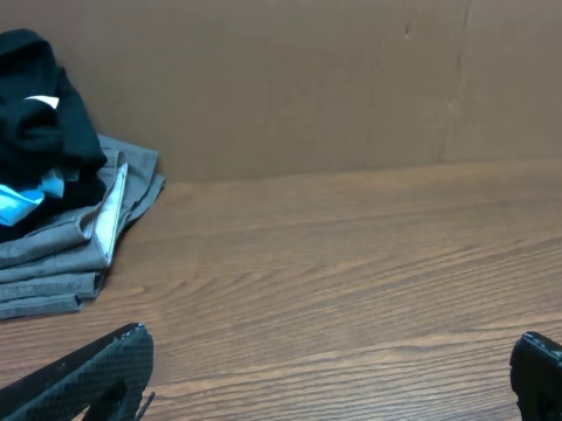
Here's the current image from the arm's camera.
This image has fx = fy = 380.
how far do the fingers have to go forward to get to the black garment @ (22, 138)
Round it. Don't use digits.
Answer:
Twenty-four centimetres.
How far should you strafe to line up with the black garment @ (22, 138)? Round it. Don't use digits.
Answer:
Left by twenty-seven centimetres.
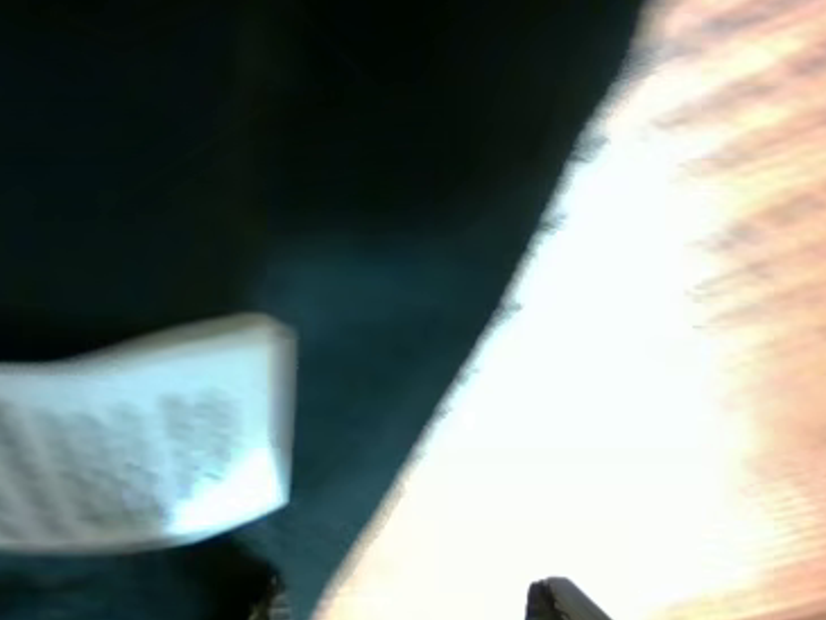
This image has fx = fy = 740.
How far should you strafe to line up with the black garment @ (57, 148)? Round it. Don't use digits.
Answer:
Left by four centimetres.
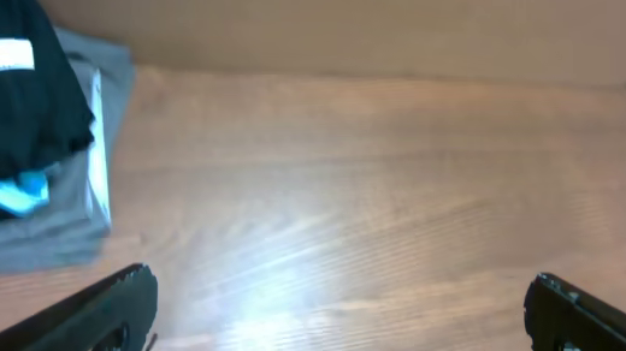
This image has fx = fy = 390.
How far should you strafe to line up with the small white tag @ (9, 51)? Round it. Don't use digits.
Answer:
Left by thirty-one centimetres.
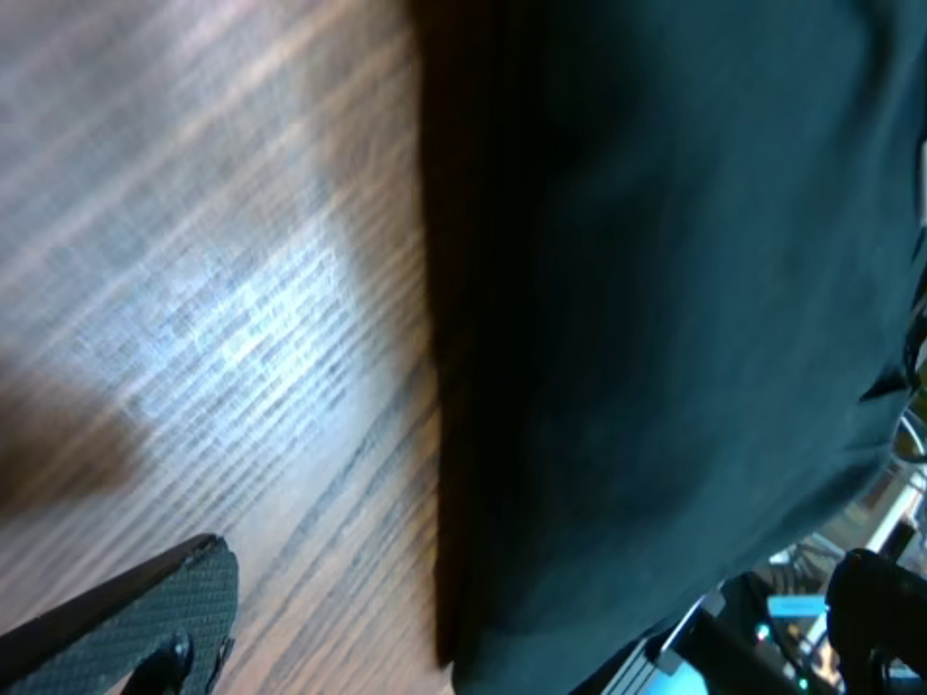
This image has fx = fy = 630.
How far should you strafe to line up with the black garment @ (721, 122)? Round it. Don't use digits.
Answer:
Right by three centimetres.
